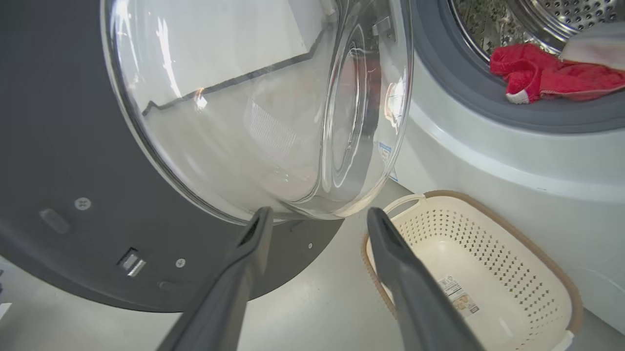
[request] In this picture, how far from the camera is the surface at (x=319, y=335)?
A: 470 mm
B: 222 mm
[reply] A
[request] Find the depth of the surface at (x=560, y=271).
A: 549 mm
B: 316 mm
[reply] B
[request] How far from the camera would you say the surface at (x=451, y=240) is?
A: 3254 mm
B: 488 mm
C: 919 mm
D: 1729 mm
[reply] B
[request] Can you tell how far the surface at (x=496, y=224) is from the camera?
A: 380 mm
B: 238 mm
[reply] A
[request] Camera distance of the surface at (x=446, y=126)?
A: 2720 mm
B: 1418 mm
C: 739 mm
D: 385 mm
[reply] D
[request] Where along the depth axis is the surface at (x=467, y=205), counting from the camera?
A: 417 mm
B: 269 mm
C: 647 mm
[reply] A
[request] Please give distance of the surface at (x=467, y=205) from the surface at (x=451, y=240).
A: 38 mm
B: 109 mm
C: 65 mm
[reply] B
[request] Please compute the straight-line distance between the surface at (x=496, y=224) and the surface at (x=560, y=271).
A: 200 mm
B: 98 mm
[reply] B
